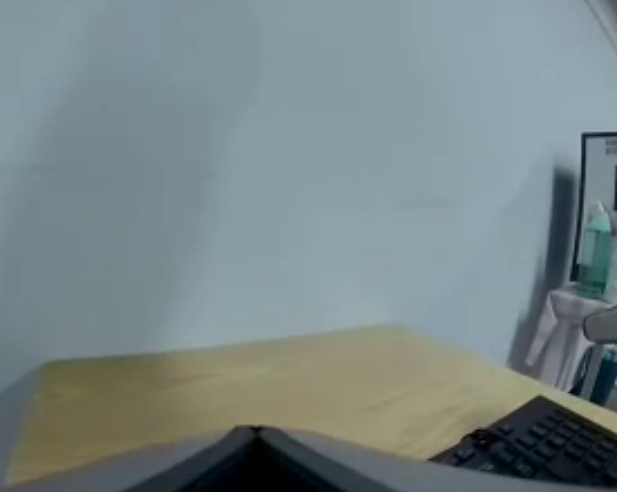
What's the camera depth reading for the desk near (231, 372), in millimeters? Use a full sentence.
Measured from the camera, the desk near (231, 372) is 392 mm away.

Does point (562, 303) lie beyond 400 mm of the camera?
Yes

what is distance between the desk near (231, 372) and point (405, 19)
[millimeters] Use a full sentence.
The 3D distance between the desk near (231, 372) and point (405, 19) comes to 696 mm.

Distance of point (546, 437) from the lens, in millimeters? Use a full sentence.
Measured from the camera, point (546, 437) is 259 mm away.

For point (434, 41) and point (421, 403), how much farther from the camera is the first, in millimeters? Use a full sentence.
The camera's distance to point (434, 41) is greater than its distance to point (421, 403) by 276 mm.

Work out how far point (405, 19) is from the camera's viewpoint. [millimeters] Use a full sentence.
In camera coordinates, point (405, 19) has a depth of 596 mm.

